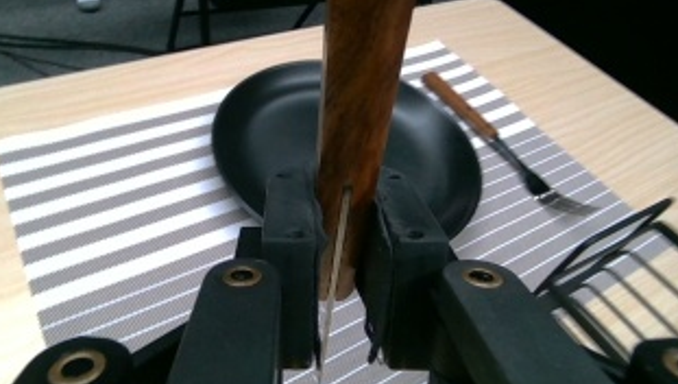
what is distance of the surface at column 487, row 46 to the camera
No need to be exact. Answer in a sentence.
Answer: The distance between the lens and the surface at column 487, row 46 is 560 mm.
Could you estimate how far the surface at column 389, row 232 is from the camera? No need to be exact. Answer in a sentence.
Answer: The estimated depth of the surface at column 389, row 232 from the camera is 84 mm.
is the surface at column 16, row 245 further away than 500 mm from cam
Answer: Nope.
The surface at column 127, row 230 and the surface at column 557, row 66: which one is nearer to the camera? Answer in a sentence.
Answer: The nearer to the camera, of the surface at column 127, row 230 and the surface at column 557, row 66, is the surface at column 127, row 230.
Which is at less depth: the surface at column 448, row 53 or the surface at column 639, row 278? Answer in a sentence.
Answer: Comparing how far the surface at column 448, row 53 and the surface at column 639, row 278 are from the camera, the nearer is the surface at column 639, row 278.
What's the 3D distance the surface at column 557, row 66 to the surface at column 487, row 46? No need to be exact. Answer in a sentence.
Answer: The surface at column 557, row 66 and the surface at column 487, row 46 sit about 81 mm from each other.
